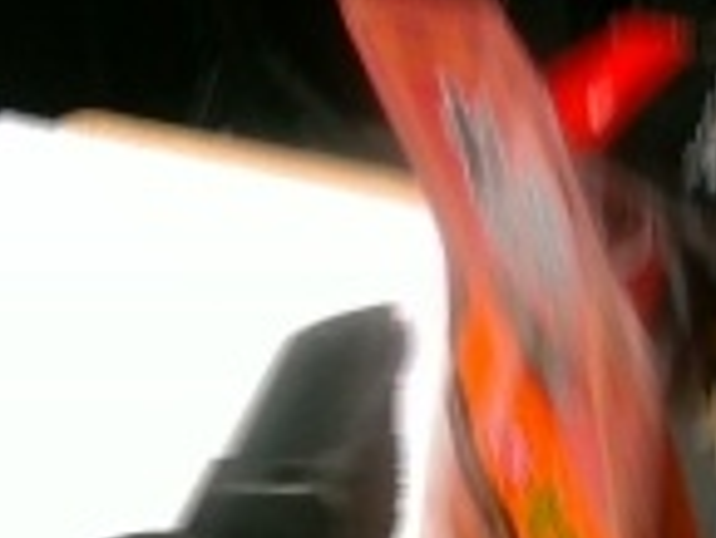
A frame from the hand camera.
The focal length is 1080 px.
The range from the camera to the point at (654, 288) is 0.219 m.
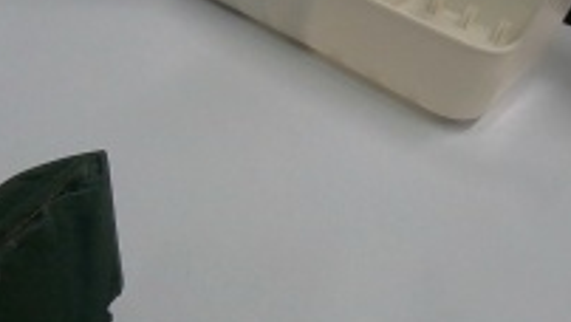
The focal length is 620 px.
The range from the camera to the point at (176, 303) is 0.212 m.
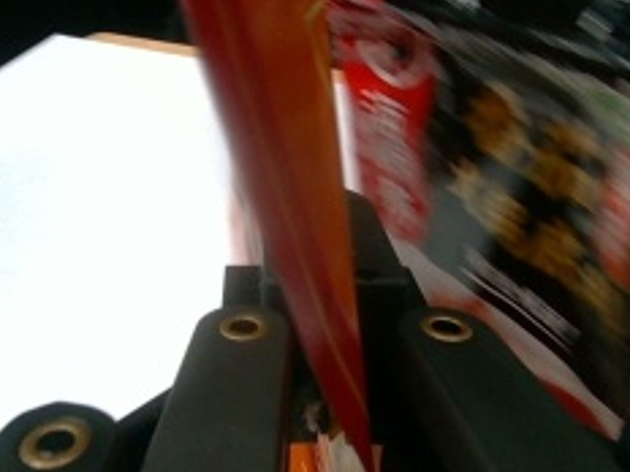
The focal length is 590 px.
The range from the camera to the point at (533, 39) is 0.146 m.
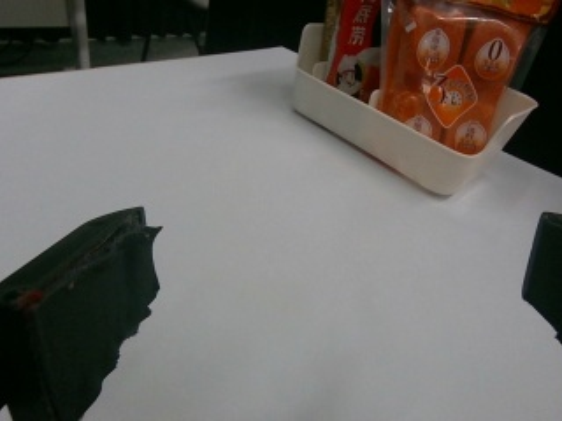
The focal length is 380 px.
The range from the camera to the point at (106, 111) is 0.357 m.
